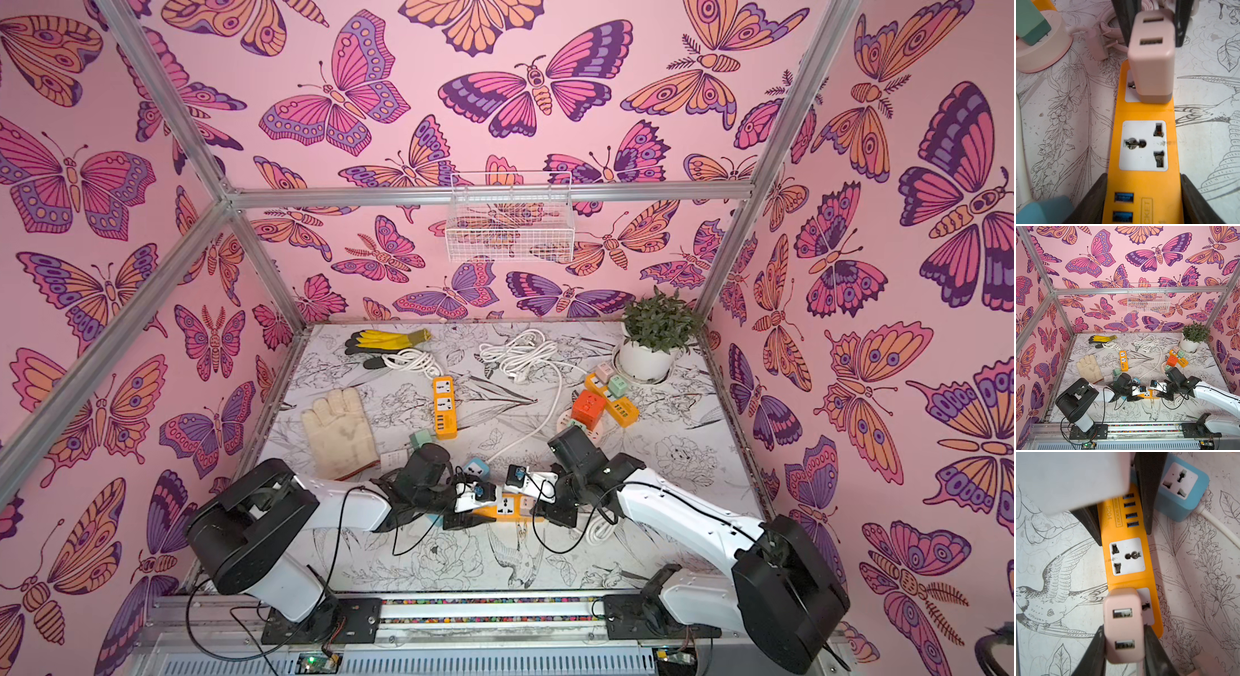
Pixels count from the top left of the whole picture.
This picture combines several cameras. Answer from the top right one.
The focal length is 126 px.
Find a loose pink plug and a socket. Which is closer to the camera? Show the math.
Loose pink plug: at (1097, 44), depth: about 15.8 cm
Socket: at (1145, 114), depth: about 9.8 cm
Compare the depths: 9.8 < 15.8
Answer: socket
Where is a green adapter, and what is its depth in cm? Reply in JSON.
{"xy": [1021, 21], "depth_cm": 14.4}
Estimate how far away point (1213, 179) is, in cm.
10.2
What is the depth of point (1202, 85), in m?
0.140
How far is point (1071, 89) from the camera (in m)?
0.168
